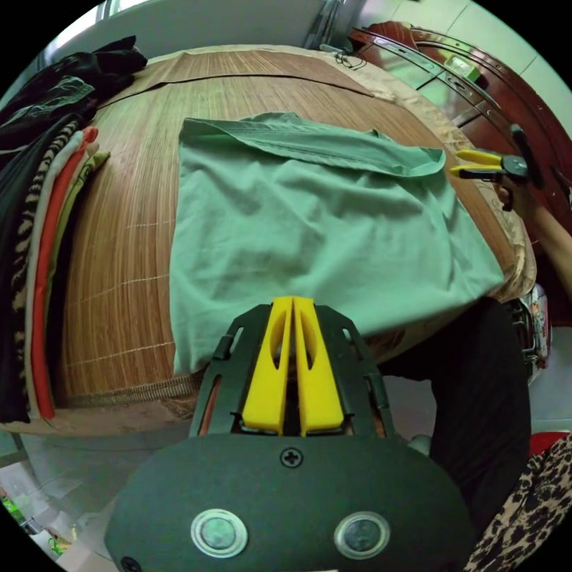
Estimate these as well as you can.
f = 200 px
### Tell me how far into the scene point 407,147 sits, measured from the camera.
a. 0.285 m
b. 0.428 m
b. 0.428 m

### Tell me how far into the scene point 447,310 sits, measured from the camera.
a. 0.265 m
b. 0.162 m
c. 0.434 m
a. 0.265 m

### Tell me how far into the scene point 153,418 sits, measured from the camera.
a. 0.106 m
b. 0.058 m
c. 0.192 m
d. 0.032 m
c. 0.192 m

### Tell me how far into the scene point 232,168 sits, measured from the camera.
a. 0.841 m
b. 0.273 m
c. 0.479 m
b. 0.273 m

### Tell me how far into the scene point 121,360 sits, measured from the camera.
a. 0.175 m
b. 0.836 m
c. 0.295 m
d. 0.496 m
a. 0.175 m

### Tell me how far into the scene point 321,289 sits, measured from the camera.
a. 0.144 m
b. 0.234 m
b. 0.234 m

